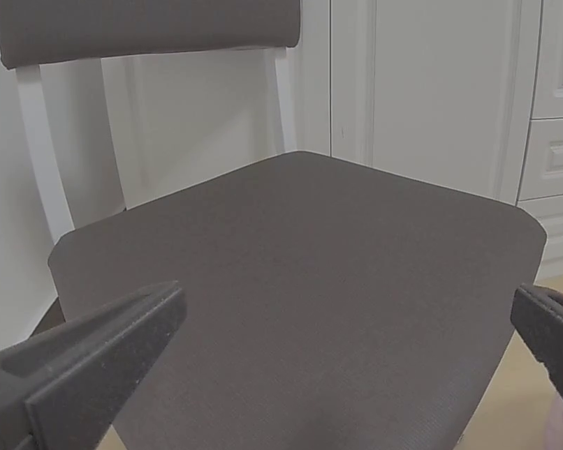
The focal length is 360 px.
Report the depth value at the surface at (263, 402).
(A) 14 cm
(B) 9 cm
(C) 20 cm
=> (C) 20 cm
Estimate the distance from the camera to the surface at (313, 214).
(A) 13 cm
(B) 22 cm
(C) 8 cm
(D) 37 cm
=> (D) 37 cm
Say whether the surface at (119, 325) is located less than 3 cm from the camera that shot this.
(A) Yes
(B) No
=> (B) No
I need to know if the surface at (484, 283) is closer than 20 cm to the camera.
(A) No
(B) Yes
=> (A) No
